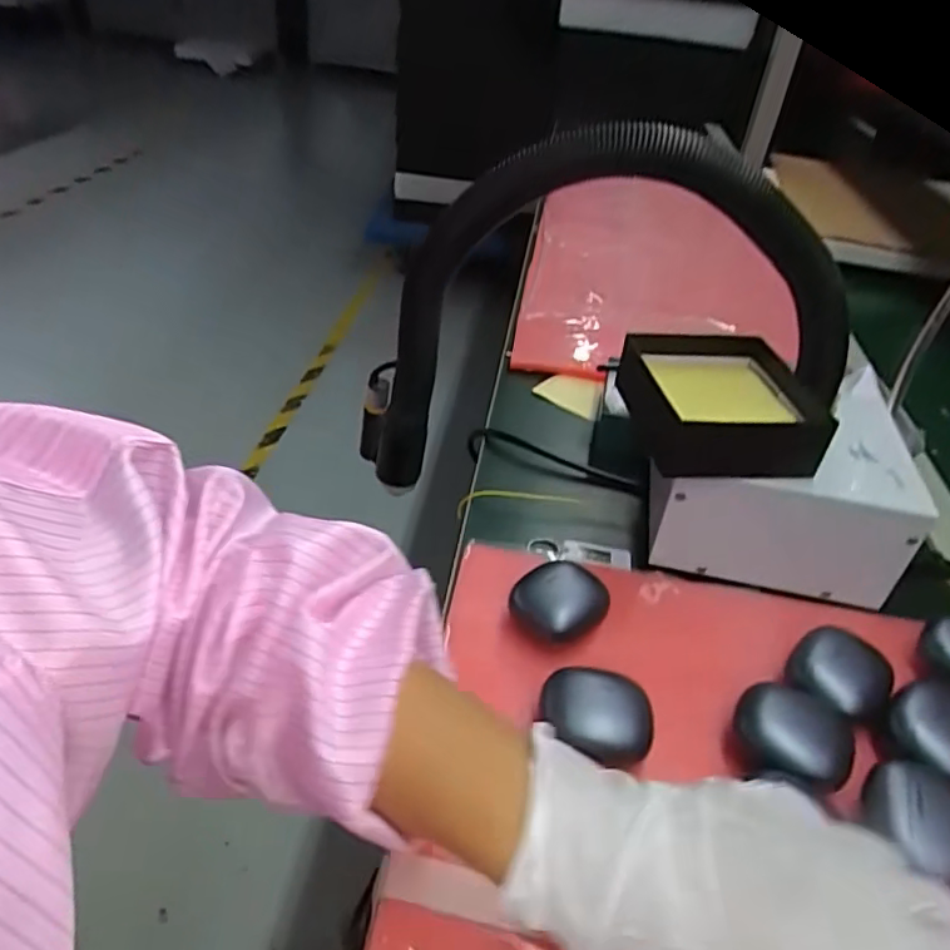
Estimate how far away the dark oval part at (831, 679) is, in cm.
39.8
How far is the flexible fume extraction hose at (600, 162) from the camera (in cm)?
45.7
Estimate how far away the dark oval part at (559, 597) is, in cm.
42.2
